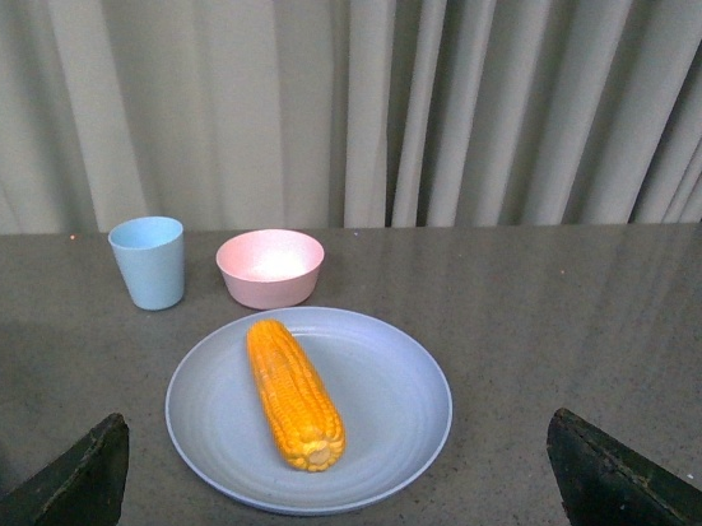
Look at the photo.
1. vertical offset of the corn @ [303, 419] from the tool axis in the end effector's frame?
down 17.0 cm
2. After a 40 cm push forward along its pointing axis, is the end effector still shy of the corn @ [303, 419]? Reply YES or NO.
NO
